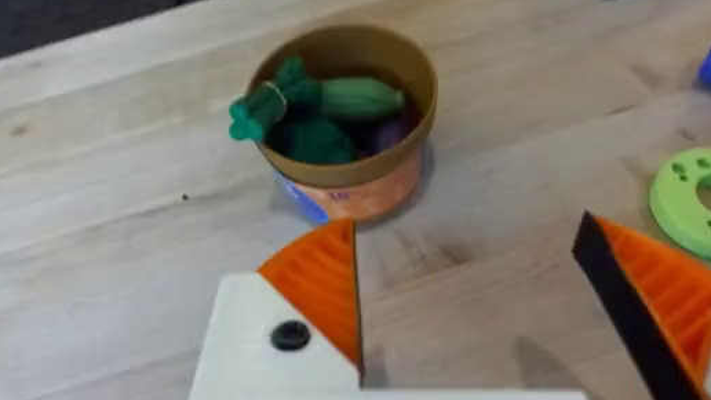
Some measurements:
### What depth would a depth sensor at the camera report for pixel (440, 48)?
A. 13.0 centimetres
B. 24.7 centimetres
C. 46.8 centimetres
C. 46.8 centimetres

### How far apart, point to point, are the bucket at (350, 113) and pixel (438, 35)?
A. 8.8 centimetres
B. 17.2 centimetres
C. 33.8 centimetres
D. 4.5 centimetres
B. 17.2 centimetres

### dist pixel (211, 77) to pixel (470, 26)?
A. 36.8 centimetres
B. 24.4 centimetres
B. 24.4 centimetres

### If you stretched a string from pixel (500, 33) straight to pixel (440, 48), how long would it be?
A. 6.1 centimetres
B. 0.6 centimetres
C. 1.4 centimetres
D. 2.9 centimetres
A. 6.1 centimetres

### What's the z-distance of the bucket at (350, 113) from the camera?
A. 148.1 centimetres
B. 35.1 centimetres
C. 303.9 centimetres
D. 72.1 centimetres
B. 35.1 centimetres

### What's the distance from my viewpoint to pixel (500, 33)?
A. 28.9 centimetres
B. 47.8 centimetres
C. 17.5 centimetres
B. 47.8 centimetres

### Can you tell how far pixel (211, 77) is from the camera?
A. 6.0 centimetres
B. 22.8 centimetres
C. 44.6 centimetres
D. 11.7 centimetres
C. 44.6 centimetres

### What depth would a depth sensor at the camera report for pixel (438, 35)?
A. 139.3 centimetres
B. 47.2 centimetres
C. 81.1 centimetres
B. 47.2 centimetres

